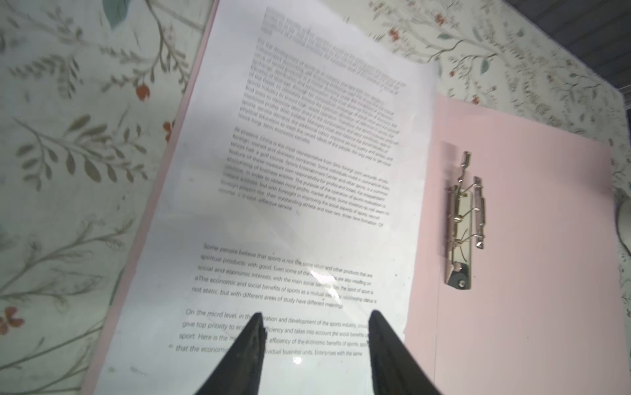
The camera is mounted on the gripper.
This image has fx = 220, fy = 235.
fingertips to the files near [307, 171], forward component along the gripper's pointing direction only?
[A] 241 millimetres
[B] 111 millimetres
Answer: B
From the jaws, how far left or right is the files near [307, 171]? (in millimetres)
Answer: Left by 5 millimetres
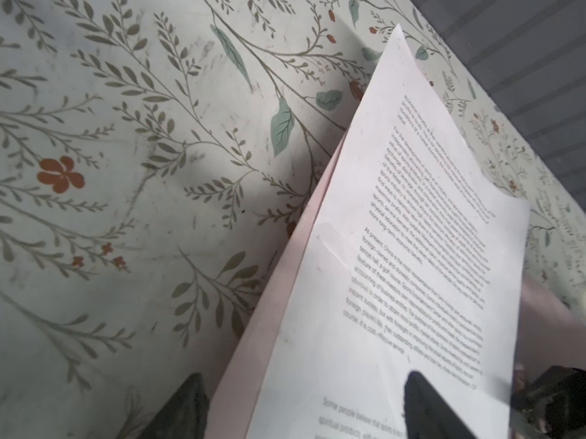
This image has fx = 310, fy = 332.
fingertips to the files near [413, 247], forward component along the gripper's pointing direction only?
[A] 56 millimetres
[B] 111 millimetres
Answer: B
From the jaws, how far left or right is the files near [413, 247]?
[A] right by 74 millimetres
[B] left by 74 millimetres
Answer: A
